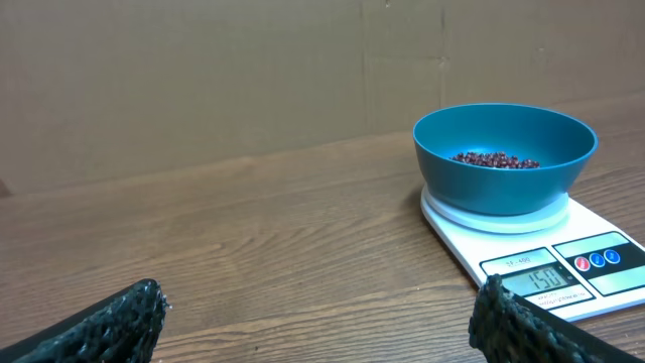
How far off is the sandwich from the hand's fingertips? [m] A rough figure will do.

not in frame

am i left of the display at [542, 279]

yes

